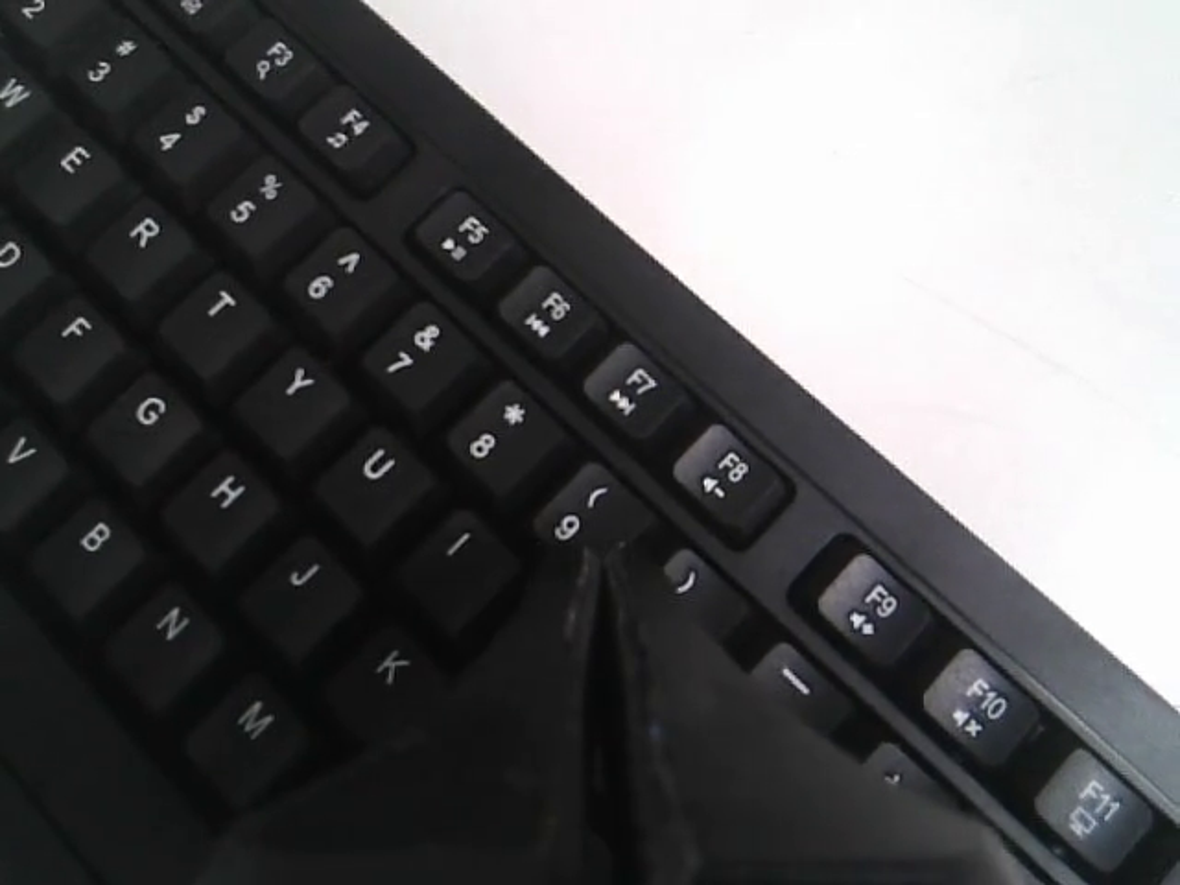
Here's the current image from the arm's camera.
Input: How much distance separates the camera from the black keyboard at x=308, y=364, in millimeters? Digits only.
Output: 145
